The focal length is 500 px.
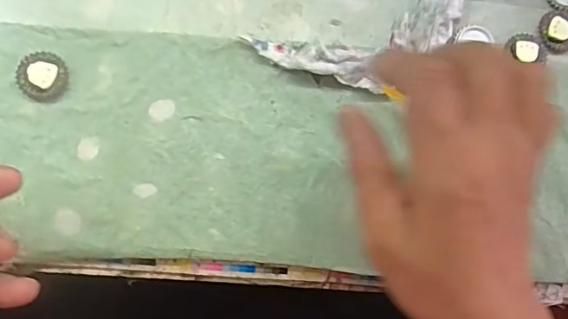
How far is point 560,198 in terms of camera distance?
30.5 centimetres

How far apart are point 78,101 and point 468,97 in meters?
0.234

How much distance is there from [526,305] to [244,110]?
197 millimetres

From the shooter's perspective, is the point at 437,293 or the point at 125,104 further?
the point at 125,104

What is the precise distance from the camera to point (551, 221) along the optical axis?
30.4cm

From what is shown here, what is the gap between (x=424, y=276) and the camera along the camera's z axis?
0.685ft

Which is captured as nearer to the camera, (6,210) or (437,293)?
(437,293)

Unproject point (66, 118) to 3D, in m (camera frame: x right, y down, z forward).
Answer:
(-0.131, -0.025, 0.321)

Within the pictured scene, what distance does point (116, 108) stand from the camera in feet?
1.057

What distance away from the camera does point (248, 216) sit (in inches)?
12.14

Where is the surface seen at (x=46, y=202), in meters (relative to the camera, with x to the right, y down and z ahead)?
(-0.138, 0.026, 0.310)

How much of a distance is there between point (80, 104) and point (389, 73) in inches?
7.66

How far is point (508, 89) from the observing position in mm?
209

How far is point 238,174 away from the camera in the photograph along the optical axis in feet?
1.030

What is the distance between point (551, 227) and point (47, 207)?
309mm

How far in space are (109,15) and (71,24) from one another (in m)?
0.024

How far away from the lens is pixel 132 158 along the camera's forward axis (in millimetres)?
317

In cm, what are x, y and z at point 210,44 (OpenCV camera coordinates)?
(-4.6, -7.3, 32.9)

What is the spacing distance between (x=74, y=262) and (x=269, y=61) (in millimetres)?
170

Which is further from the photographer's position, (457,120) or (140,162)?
(140,162)

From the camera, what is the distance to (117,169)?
316mm
